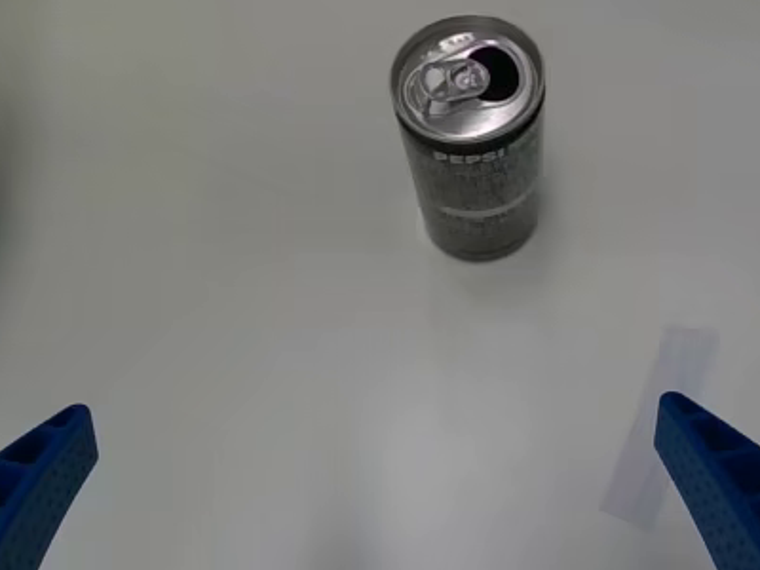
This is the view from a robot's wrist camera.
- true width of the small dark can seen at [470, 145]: 2 in
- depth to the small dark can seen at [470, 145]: 10 in
